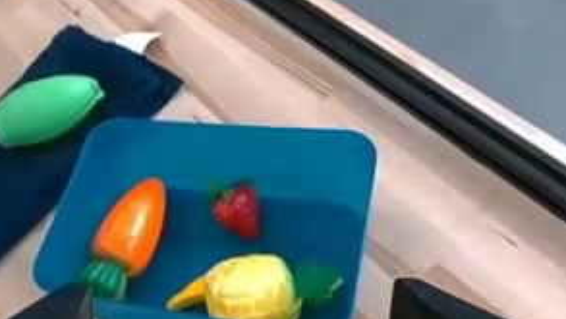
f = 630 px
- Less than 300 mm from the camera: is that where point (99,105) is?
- nope
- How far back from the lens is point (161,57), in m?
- The depth is 0.531 m.
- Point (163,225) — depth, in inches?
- The camera is 16.8 in from point (163,225).
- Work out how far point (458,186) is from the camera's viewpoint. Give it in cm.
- Close to 41.8 cm.
